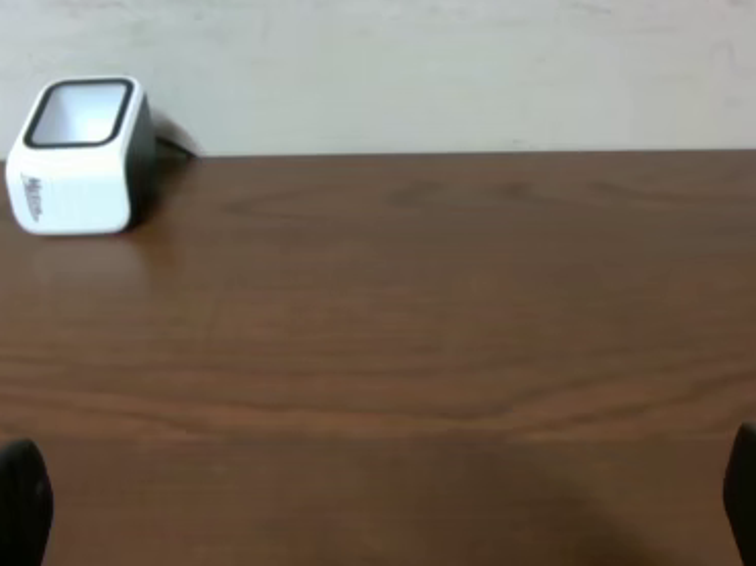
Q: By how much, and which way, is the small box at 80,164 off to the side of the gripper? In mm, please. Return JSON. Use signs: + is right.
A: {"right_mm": -206}
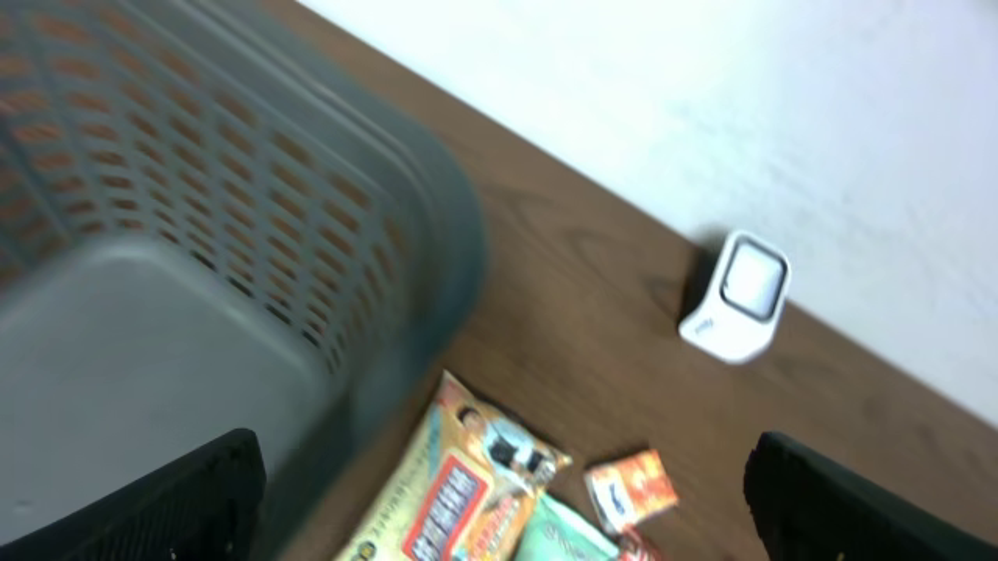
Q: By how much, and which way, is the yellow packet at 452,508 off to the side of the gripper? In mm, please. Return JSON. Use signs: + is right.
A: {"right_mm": -37}
